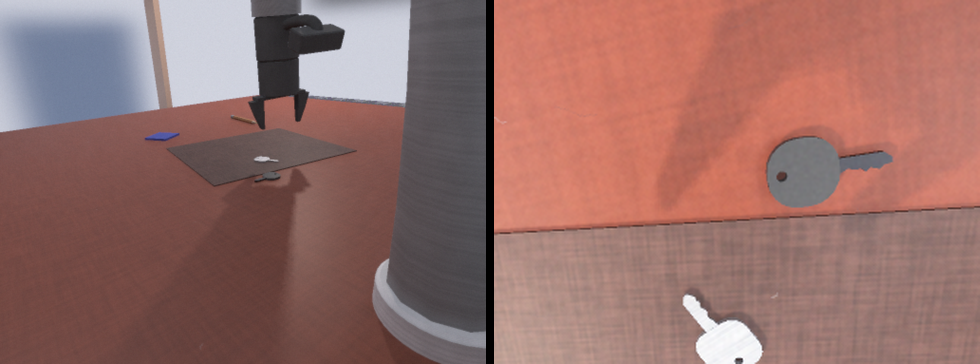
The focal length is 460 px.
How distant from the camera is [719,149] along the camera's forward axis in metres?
0.180

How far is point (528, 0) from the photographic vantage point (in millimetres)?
160

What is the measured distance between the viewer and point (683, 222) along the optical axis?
7.26 inches

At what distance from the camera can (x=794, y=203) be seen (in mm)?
184

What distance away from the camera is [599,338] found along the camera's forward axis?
19.1cm

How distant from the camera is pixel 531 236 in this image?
6.97 inches
